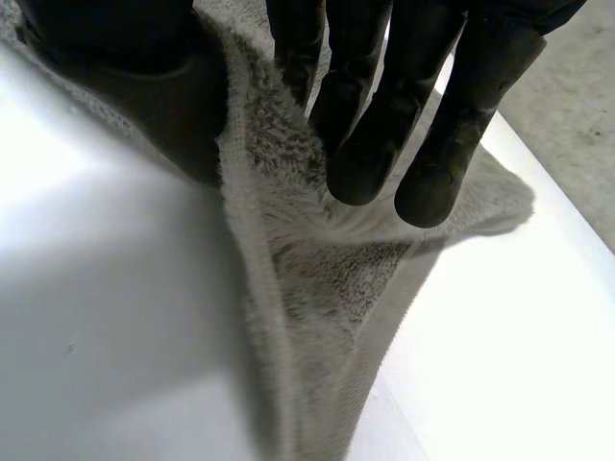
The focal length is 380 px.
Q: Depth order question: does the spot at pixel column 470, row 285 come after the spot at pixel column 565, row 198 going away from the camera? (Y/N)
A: N
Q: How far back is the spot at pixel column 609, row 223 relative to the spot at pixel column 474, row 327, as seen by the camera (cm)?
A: Estimated 20.8 cm.
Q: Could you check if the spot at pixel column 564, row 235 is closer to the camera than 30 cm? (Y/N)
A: N
